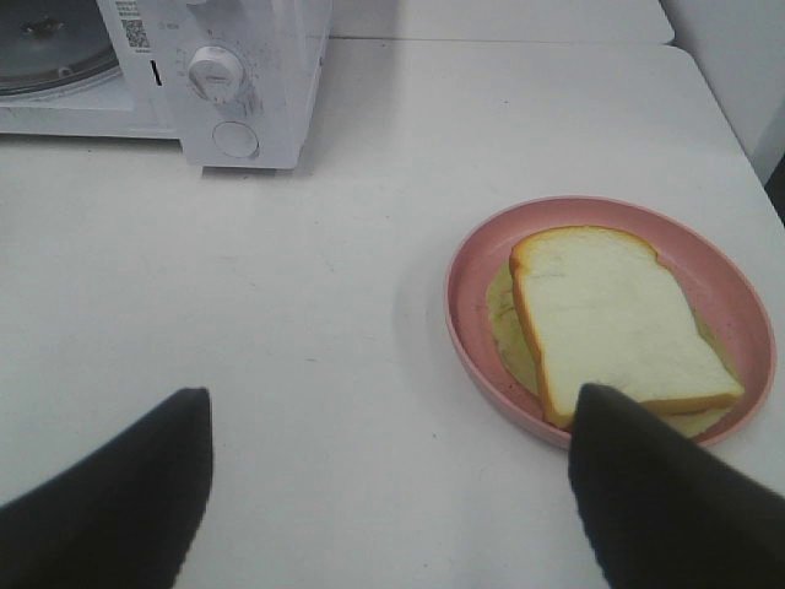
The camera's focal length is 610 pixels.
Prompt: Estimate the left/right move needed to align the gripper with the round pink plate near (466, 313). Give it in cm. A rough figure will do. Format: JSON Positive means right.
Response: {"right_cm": 6}

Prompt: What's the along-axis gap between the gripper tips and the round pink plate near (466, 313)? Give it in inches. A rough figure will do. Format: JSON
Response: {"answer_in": 11}

